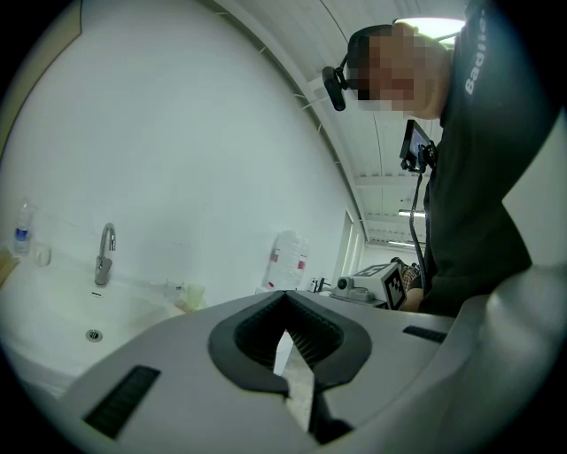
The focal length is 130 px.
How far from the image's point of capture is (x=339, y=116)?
1472 millimetres

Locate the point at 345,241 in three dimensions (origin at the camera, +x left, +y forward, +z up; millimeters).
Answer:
(-1218, 2544, -295)

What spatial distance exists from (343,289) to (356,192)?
9.685ft

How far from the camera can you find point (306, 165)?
1383mm

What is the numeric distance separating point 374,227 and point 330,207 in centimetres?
257.0

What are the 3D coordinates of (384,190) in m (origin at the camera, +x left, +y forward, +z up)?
(-2.126, 2.392, 0.780)

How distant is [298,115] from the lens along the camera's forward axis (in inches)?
47.28

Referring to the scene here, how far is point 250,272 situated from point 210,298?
0.328 meters

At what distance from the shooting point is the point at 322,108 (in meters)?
1.324

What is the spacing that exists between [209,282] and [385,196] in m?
3.430

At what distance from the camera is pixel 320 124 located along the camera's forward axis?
155.7 cm

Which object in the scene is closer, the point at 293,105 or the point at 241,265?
the point at 241,265

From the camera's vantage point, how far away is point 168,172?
1.598 feet

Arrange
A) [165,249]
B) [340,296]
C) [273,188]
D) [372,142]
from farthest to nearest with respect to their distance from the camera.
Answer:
[372,142] > [273,188] > [165,249] > [340,296]

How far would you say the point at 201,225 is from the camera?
25.86 inches

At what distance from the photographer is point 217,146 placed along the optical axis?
657 millimetres

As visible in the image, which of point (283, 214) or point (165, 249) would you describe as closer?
point (165, 249)

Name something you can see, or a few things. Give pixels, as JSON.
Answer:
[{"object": "basin", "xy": [54, 310]}]
